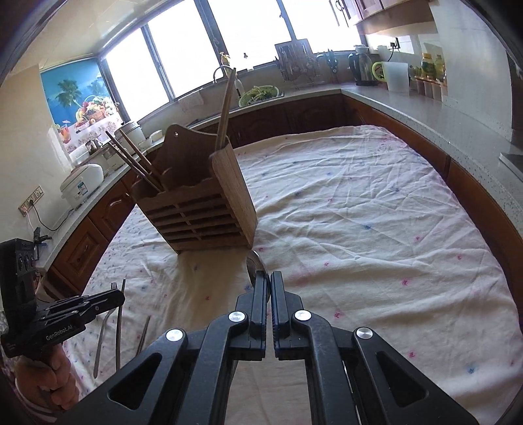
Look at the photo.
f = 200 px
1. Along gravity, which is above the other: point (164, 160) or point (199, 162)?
Point (164, 160) is higher.
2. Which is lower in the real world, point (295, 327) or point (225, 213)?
It's point (225, 213).
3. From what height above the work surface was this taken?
It's 7.7 inches up.
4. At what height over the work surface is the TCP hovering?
I'd estimate 3.4 inches.
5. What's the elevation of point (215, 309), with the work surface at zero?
Its height is 0.0 inches.
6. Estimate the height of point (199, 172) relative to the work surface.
Its height is 4.0 inches.
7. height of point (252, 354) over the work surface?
Its height is 4.7 inches.
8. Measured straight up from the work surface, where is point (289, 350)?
It's 4.6 inches up.
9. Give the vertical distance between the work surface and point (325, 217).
Its height is 0.0 inches.
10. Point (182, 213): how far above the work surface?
Its height is 3.0 inches.
